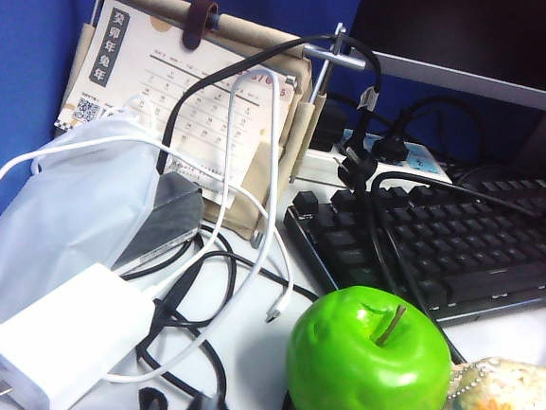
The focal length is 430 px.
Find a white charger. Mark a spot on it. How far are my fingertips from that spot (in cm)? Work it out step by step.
Where the fingertips would meet: at (209, 400), depth ≈ 9.5 cm
White charger: at (64, 351), depth ≈ 19.5 cm
Ahead = object depth − fingertip depth = 19.5 − 9.5 = 10.0 cm
Right of the fingertips ≈ -7.5 cm
Down from the fingertips ≈ 1.8 cm
Total distance = √(ahead² + right² + down²) = √(10.0² + (-7.5)² + 1.8²) = 12.6 cm
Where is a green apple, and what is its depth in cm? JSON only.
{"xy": [366, 380], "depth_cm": 19.3}
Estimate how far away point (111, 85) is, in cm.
35.5
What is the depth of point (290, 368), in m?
0.223
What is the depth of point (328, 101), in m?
0.442
